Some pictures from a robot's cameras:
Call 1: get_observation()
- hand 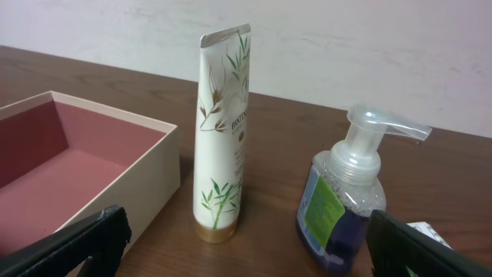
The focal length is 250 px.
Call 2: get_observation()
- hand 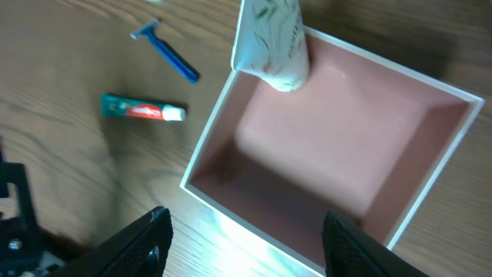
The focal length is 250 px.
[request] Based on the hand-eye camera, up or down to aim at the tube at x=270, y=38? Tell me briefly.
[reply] Up, in its own frame.
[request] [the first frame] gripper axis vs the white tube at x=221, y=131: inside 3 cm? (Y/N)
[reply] Y
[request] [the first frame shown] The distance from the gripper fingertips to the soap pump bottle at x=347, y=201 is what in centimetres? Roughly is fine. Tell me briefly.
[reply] That's about 14 cm.
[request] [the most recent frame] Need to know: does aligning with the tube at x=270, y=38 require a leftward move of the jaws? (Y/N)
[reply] N
